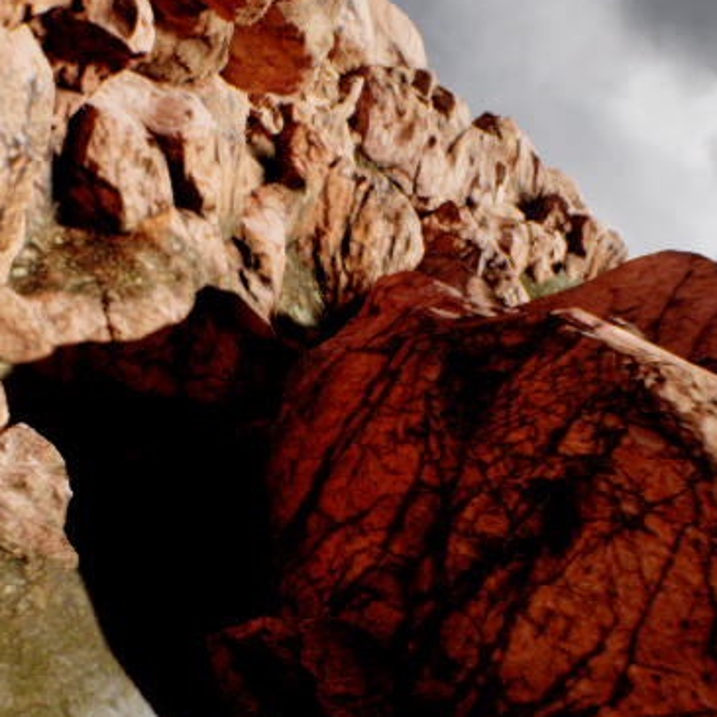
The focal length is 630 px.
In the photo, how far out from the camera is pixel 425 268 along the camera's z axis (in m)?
46.7

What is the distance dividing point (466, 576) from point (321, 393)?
933 cm

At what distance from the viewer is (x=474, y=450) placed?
16.6 m

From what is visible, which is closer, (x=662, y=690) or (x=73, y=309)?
(x=662, y=690)

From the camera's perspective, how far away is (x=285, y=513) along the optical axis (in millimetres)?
20050

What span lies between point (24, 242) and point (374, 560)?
15.5 m

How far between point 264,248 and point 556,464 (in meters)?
21.1

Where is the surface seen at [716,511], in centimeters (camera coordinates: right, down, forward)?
(796, 352, 1431)

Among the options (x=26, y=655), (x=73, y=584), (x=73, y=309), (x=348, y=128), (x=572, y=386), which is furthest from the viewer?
(x=348, y=128)

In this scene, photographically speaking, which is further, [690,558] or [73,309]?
[73,309]

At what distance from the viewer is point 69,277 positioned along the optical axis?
21.2m

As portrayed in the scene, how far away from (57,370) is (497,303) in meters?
28.4

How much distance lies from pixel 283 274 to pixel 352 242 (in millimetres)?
5941

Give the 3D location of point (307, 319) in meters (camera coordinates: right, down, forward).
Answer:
(-2.99, -1.97, 36.17)

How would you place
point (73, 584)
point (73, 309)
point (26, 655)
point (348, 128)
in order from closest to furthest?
point (26, 655), point (73, 584), point (73, 309), point (348, 128)

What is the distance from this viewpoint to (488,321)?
2015cm

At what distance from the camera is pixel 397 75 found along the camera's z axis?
58253 millimetres

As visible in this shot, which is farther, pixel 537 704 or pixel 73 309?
pixel 73 309

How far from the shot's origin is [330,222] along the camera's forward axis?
40.6 metres

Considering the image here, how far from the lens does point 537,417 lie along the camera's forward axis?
16.2 m

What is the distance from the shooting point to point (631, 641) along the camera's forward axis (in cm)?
1388

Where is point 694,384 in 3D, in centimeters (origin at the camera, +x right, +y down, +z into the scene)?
(852, 80, 1682)

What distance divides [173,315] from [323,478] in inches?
330
